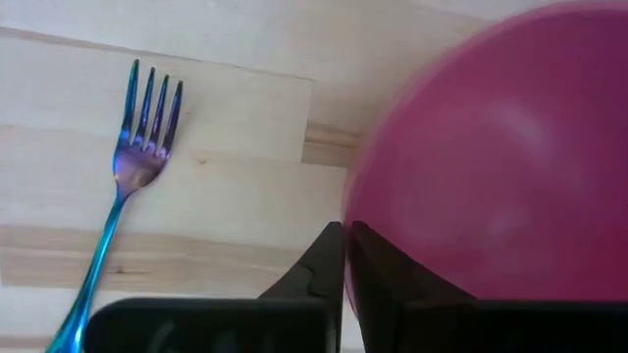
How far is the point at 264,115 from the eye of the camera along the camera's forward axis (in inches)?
6.35

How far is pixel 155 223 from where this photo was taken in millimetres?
172

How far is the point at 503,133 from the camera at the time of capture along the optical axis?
15.2 centimetres

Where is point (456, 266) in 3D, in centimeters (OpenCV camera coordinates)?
(7.1, 4.4, 15.9)

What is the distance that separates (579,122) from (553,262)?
0.068m

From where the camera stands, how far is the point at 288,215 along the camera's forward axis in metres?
0.181

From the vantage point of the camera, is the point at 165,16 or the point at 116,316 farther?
the point at 165,16

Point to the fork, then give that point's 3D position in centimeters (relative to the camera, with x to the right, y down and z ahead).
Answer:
(137, 147), at (-8.8, -1.5, 15.7)

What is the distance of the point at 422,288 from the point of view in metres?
0.062

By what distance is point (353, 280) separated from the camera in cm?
9.3

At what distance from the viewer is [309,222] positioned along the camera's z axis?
18.4 centimetres

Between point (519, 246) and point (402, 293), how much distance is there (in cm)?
13.2

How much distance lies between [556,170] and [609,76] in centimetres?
4.6

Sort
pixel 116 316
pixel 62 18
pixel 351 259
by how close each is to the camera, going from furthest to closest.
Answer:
pixel 62 18
pixel 351 259
pixel 116 316

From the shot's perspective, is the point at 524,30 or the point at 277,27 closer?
the point at 524,30

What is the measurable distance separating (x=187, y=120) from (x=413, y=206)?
0.119m

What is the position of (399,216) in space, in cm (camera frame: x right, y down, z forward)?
(4.1, 1.8, 15.3)

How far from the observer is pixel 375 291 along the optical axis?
0.073 m
